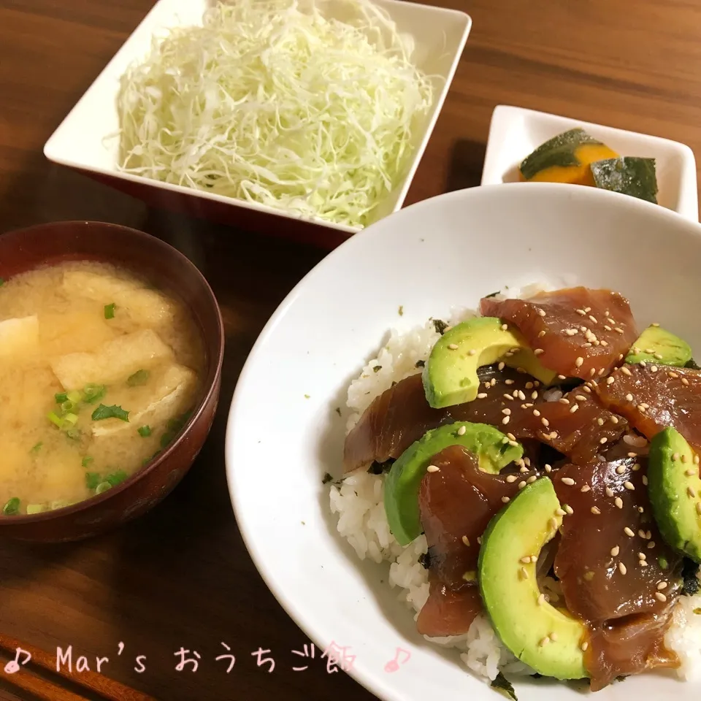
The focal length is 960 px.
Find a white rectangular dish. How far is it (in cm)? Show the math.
Position in the image: (545, 126)
Opposite edges: (490, 132), (694, 174)
Span in pixels = √((694 − 490)² + (174 − 132)²) = 208 px
True span ≈ 9.8 cm
Distance = focal length × true span / span in pixels = 960 × 9.8 / 208 = 45.2 cm
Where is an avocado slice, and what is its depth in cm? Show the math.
Position in the image: (521, 589)
Opposite edges: (511, 500), (546, 675)
Span in pixels = √((546 − 511)² + (675 − 500)²) = 178 px
True span ≈ 5.4 cm
Distance = focal length × true span / span in pixels = 960 × 5.4 / 178 = 29.1 cm
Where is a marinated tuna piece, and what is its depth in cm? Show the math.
Position in the image: (491, 410)
Opposite edges: (348, 434), (622, 418)
Span in pixels = √((622 − 348)² + (434 − 418)²) = 274 px
True span ≈ 9.3 cm
Distance = focal length × true span / span in pixels = 960 × 9.3 / 274 = 32.6 cm
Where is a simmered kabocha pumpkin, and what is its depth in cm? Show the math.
Position in the image: (566, 159)
Opposite edges: (519, 171), (615, 151)
Span in pixels = √((615 − 519)² + (171 − 151)²) = 98 px
True span ≈ 4.4 cm
Distance = focal length × true span / span in pixels = 960 × 4.4 / 98 = 43.1 cm
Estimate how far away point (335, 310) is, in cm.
35.5
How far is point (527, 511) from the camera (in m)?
0.294
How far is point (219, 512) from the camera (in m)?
0.349
